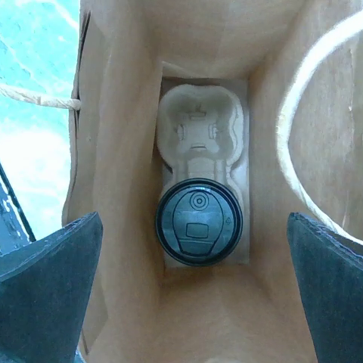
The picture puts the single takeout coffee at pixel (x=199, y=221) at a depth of 321 mm.
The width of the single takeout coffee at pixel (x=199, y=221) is 85 mm.
